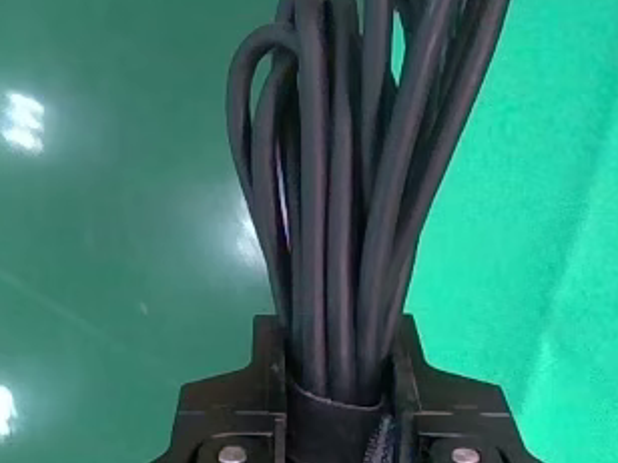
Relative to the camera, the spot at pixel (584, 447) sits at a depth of 36 centimetres.
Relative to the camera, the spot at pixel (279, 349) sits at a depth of 15 centimetres.
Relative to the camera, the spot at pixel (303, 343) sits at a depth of 15 centimetres.
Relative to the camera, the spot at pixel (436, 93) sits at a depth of 14 centimetres.
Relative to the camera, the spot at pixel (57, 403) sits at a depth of 57 centimetres.
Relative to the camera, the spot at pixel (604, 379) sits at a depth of 35 centimetres.
